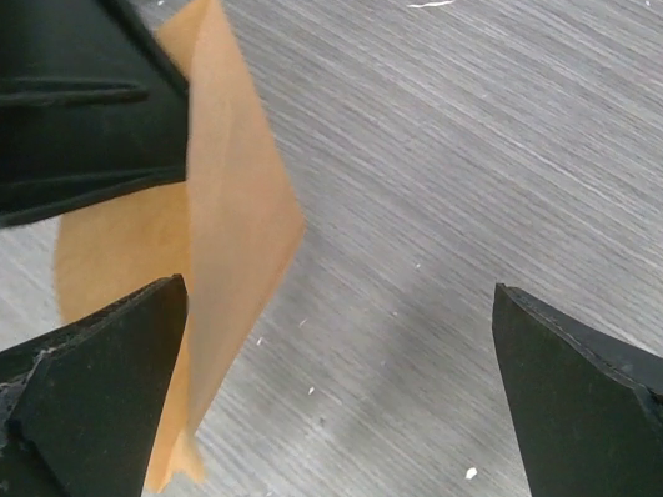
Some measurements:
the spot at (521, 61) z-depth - 27.8 centimetres
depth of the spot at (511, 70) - 27.8 centimetres
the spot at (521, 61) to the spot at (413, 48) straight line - 5.7 centimetres
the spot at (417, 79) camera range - 28.5 centimetres
